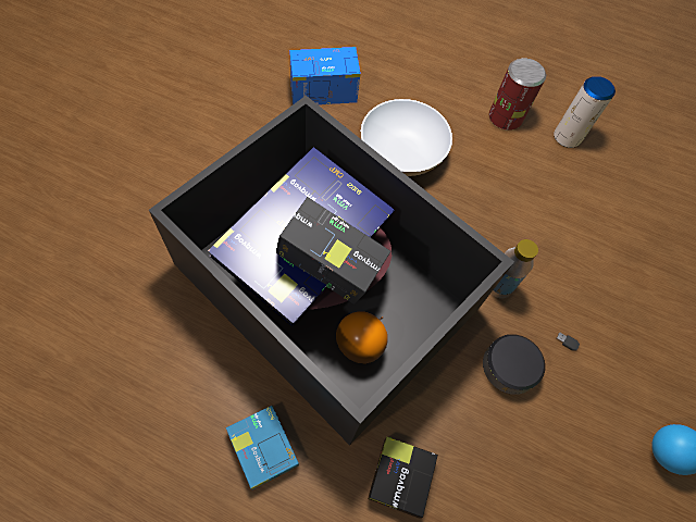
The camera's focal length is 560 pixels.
The book at (270, 219) nearer to the lens than point (639, 312)? Return a boolean.

true

Can you tell how far point (232, 345) is from the camera in cm? Answer in a sentence.

The range from the camera to point (232, 345) is 85 centimetres.

What distance separates point (384, 277) from the camera in cm? Answer in a sentence.

The camera sees point (384, 277) at a depth of 91 centimetres.

